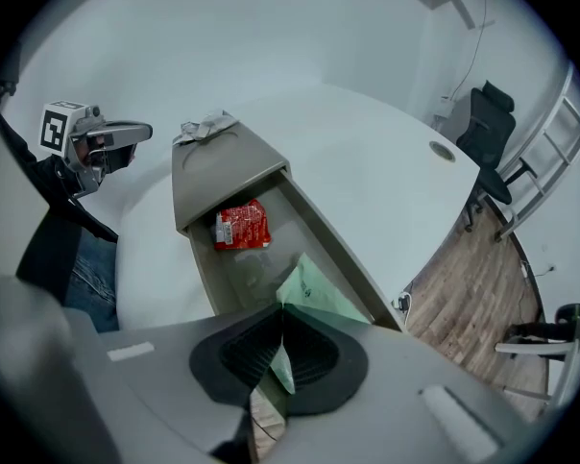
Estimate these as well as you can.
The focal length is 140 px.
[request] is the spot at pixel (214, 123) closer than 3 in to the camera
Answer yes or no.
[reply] No
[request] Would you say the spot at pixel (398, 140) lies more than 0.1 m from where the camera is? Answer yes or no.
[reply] Yes
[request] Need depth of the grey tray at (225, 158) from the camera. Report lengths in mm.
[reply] 141 mm
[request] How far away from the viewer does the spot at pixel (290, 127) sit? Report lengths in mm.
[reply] 277 mm
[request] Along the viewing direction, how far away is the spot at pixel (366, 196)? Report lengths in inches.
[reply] 7.0 in
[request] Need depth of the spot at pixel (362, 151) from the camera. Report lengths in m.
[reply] 0.217 m
